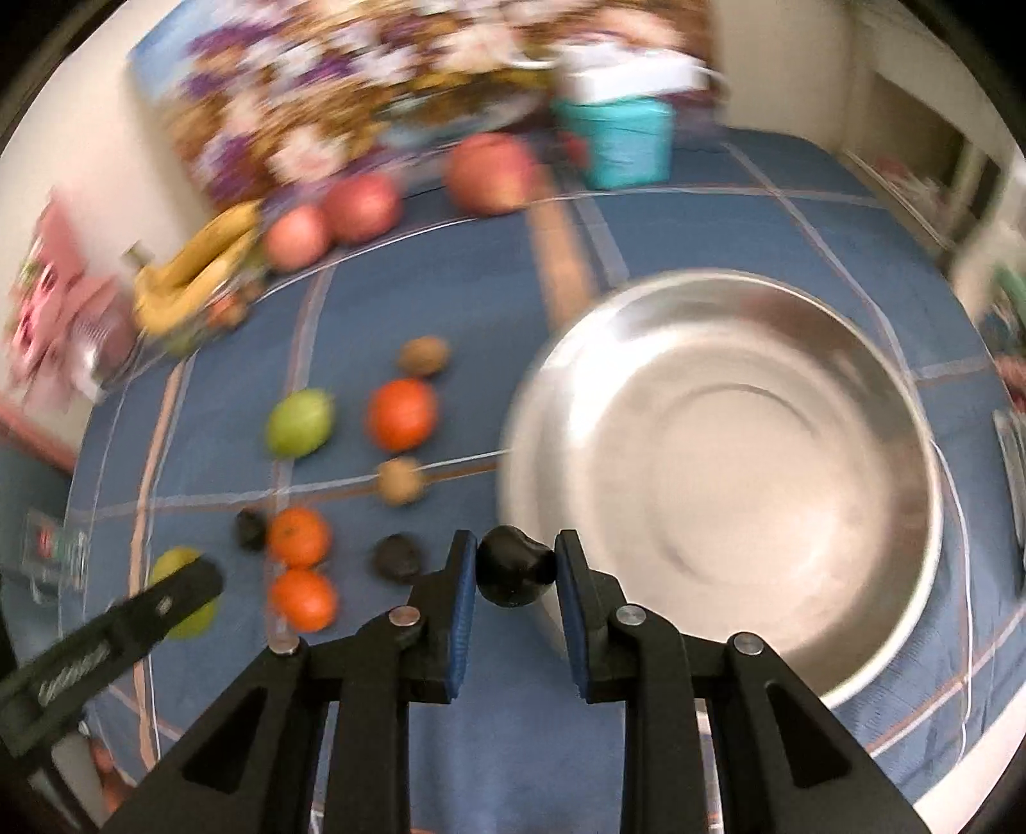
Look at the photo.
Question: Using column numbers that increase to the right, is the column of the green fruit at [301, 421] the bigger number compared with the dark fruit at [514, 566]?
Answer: no

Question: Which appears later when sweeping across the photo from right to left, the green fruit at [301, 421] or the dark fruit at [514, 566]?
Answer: the green fruit

